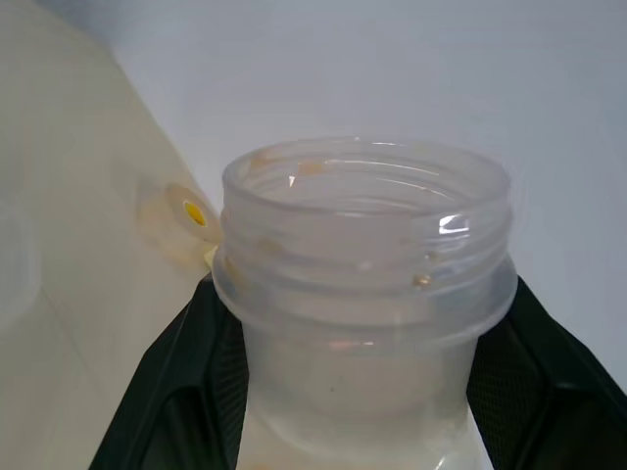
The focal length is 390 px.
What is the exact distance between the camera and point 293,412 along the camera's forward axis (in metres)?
0.08

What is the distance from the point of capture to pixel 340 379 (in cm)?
7.1

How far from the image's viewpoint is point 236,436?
72mm

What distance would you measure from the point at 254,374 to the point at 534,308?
5.3 cm

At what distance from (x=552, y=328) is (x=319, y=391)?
42 millimetres

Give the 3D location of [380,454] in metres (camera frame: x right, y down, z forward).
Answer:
(0.015, 0.047, 0.082)

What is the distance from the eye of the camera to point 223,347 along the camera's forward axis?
64 mm

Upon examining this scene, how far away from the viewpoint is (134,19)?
832mm

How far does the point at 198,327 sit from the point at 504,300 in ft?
0.18

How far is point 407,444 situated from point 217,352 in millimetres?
48

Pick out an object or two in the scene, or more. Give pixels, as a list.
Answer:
- flask (363, 295)

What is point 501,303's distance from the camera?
71 mm

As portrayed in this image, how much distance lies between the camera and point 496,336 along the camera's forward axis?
0.07 metres

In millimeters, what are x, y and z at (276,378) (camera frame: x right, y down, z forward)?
(-6, 28, 74)

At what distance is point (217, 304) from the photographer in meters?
0.07
